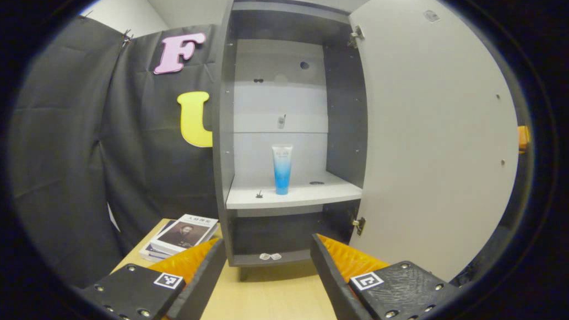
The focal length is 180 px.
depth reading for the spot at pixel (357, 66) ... 425 mm
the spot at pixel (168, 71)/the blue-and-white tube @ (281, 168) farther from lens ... the spot at pixel (168, 71)
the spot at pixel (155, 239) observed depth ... 437 mm
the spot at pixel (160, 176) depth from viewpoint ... 733 mm
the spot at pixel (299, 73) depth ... 643 mm
